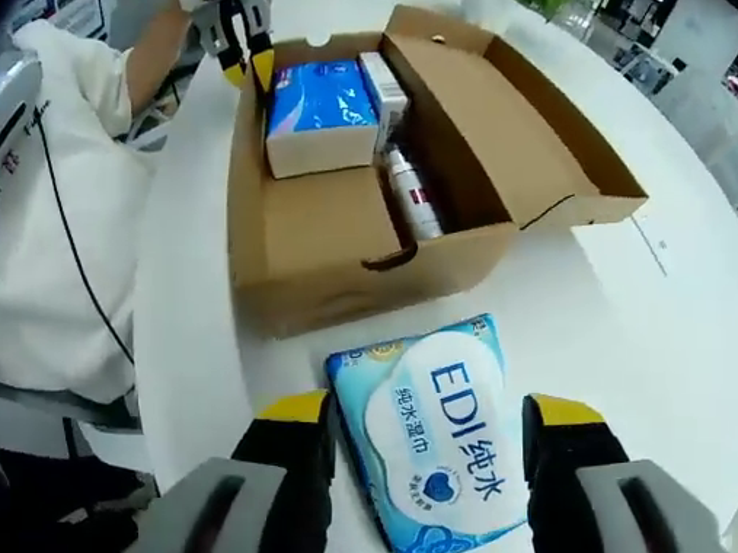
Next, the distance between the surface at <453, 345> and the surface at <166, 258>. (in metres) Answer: about 0.267 metres
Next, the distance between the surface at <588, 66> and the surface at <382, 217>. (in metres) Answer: about 0.873 metres
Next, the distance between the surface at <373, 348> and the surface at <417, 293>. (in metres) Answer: about 0.056 metres
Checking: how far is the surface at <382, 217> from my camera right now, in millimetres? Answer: about 264 millimetres
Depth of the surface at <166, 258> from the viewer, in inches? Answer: about 9.9 inches
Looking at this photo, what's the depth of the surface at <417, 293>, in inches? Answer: about 8.0 inches
